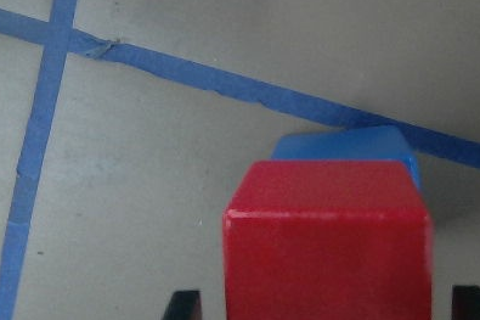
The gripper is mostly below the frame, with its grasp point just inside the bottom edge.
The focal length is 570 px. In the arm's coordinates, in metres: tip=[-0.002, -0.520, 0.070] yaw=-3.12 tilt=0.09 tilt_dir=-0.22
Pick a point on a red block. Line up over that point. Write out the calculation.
Red block: pixel (328, 273)
Where the gripper would land: (324, 313)
Gap right in the image: about 0.001 m
Gap up in the image: about 0.022 m
Image right, in the arm's axes = (cos(yaw), sin(yaw)) = (cos(-3.12), sin(-3.12)) = (-1.000, -0.022)
Image up, in the arm's axes = (-sin(yaw), cos(yaw)) = (0.022, -1.000)
Move = gap right * image right + gap up * image up = 0.001 * (-1.000, -0.022) + 0.022 * (0.022, -1.000) = (-0.001, -0.022) m
Target = tip + move = (-0.002, -0.520) + (-0.001, -0.022) = (-0.003, -0.542) m
Length of the move = sqrt((-0.001)^2 + (-0.022)^2) = 0.022 m
Lined up to begin with (within 0.02 m)? 0.022 >= 0.02, so no
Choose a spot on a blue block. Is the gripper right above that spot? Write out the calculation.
Blue block: pixel (349, 149)
Where the gripper would land: (324, 313)
Gap right in the image: about 0.008 m
Gap up in the image: about 0.042 m
Image right, in the arm's axes = (cos(yaw), sin(yaw)) = (cos(-3.12), sin(-3.12)) = (-1.000, -0.022)
Image up, in the arm's axes = (-sin(yaw), cos(yaw)) = (0.022, -1.000)
Move = gap right * image right + gap up * image up = 0.008 * (-1.000, -0.022) + 0.042 * (0.022, -1.000) = (-0.007, -0.042) m
Target = tip + move = (-0.002, -0.520) + (-0.007, -0.042) = (-0.009, -0.562) m
Length of the move = sqrt((-0.007)^2 + (-0.042)^2) = 0.043 m
Lined up (within 0.02 m)? 0.043 >= 0.02, so no
